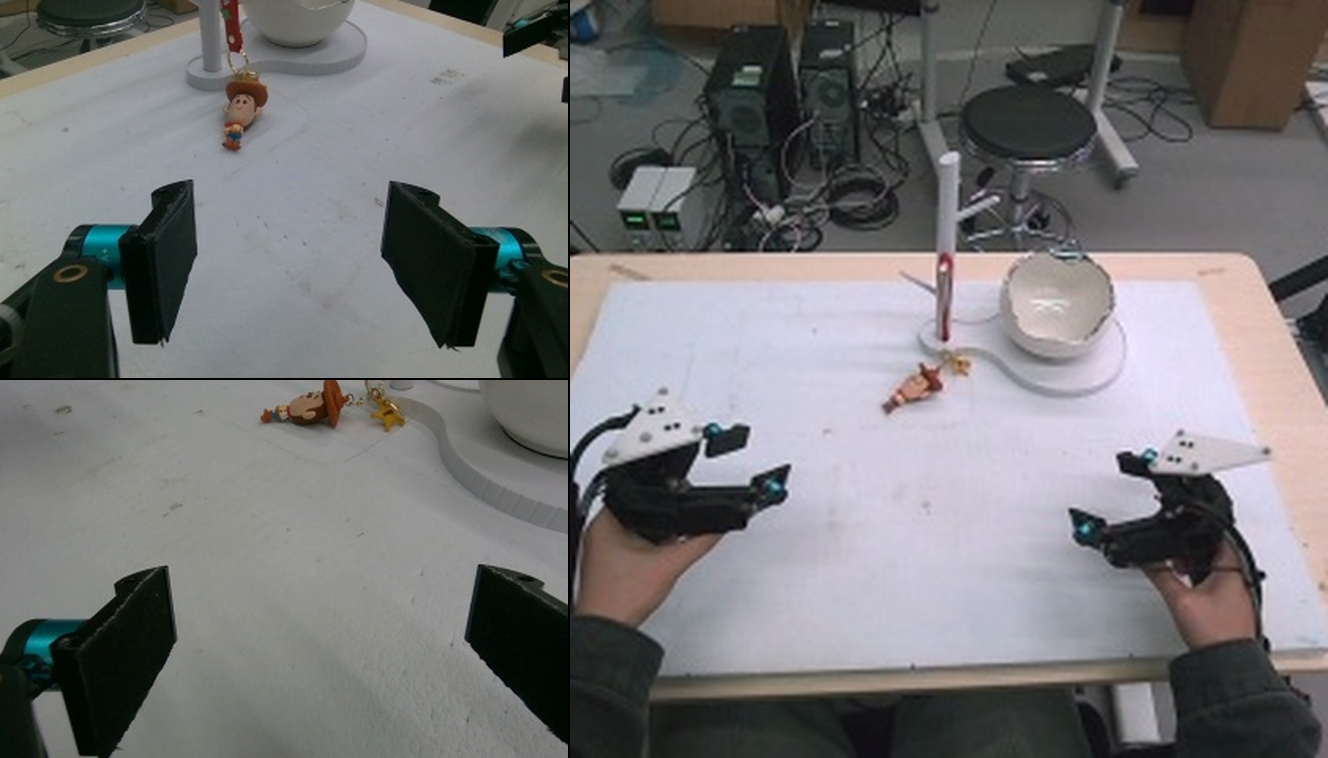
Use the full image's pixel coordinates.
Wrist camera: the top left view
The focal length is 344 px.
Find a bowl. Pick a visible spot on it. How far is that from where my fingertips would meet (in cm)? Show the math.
Where the fingertips would meet: at (286, 211), depth ≈ 11.4 cm
Bowl: at (297, 19), depth ≈ 36.8 cm
Forward = object depth - fingertip depth = 36.8 - 11.4 = 25.4 cm
Right of the fingertips ≈ 3.3 cm
Down from the fingertips ≈ -19.1 cm
Distance = √(forward² + right² + down²) = √(25.4² + 3.3² + (-19.1)²) = 32.0 cm
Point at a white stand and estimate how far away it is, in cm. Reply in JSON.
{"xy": [294, 60], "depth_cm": 39.2}
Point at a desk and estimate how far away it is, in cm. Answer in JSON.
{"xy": [40, 172], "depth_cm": 27.5}
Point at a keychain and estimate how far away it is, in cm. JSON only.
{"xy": [240, 111], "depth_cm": 30.8}
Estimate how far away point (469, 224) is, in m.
0.26
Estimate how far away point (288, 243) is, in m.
0.24
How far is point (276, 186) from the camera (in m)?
0.27
